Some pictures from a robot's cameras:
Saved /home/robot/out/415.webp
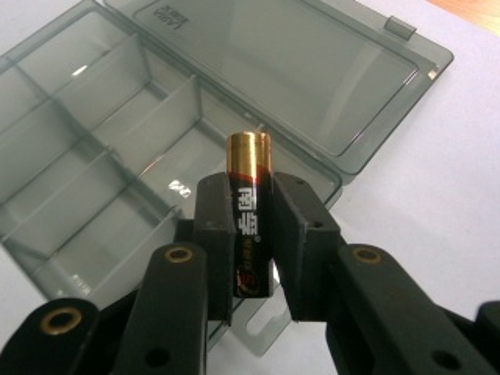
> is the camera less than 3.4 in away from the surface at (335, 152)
no
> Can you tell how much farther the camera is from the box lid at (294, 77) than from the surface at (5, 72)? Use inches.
1.9
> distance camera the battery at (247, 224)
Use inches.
3.9
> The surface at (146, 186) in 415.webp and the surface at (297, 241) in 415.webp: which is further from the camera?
surface at (146, 186) in 415.webp
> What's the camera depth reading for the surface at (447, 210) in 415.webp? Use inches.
8.1
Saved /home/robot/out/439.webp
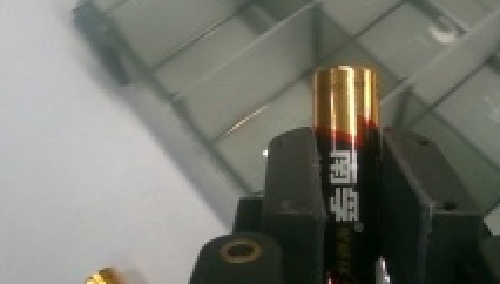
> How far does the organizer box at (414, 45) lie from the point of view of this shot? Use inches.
8.8
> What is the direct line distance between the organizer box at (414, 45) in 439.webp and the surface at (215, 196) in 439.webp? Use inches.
4.3
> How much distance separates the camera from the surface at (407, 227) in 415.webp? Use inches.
7.9
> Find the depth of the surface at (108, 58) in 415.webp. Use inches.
7.5
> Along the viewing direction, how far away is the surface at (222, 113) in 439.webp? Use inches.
8.1
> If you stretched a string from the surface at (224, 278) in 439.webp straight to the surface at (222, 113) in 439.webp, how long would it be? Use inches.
5.6
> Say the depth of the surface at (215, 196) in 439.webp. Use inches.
8.2
